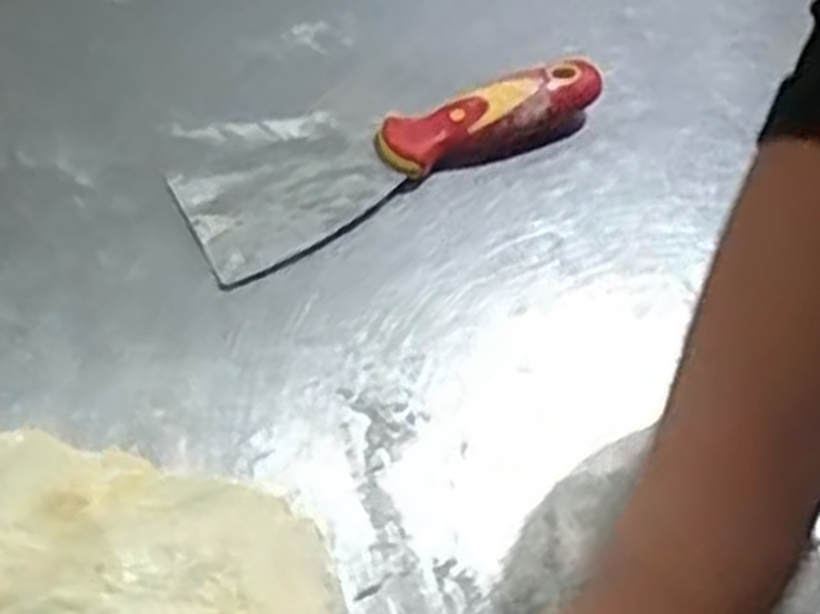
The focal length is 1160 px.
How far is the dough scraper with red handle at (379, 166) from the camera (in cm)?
53.0
